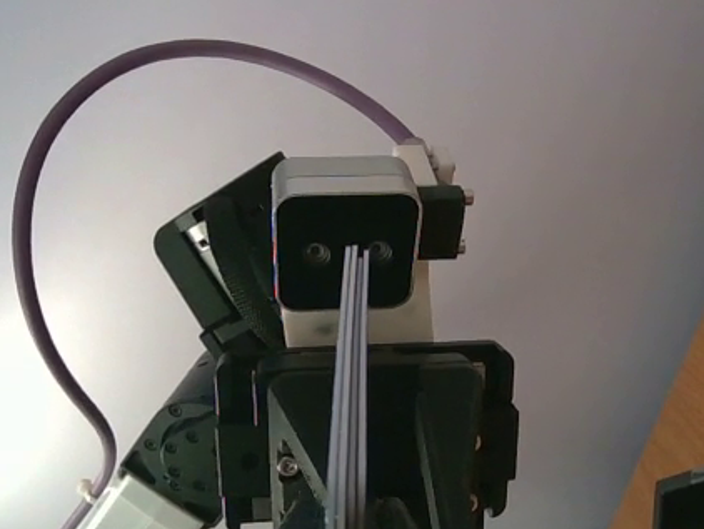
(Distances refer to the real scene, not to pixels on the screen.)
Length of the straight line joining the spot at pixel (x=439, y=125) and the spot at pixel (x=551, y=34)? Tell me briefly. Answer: Looks like 4.9 inches.
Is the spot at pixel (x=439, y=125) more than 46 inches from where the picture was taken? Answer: No
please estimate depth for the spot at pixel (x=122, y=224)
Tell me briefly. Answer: Its depth is about 25.6 inches.
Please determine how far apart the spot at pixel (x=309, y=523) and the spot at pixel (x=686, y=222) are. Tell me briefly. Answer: About 24.8 inches, straight-line.
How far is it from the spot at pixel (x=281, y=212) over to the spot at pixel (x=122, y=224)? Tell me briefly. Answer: I'd say 19.9 inches.
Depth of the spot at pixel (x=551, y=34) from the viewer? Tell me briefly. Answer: Around 23.3 inches.
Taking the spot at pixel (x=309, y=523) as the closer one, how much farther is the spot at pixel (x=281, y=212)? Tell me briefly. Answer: About 4.5 inches.
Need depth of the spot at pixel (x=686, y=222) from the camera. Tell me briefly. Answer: About 24.3 inches.
